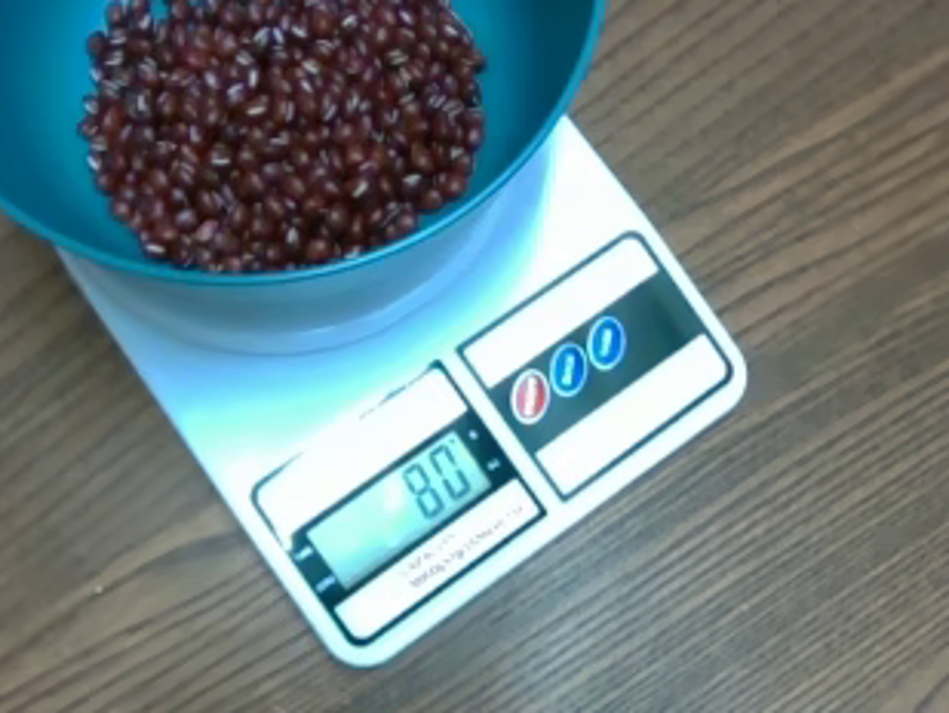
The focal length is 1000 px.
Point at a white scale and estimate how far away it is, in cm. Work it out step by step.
Pixel: (416, 425)
Endpoints: (207, 470), (622, 185)
Apparent span = sqrt((622 - 207)**2 + (470 - 185)**2) = 503 px
Physical span ~ 15.2 cm
Depth = focal length * physical span / apparent span = 1000 * 15.2 / 503 = 30.2 cm
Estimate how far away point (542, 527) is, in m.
0.296
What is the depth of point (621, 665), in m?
0.304
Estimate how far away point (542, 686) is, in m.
0.302
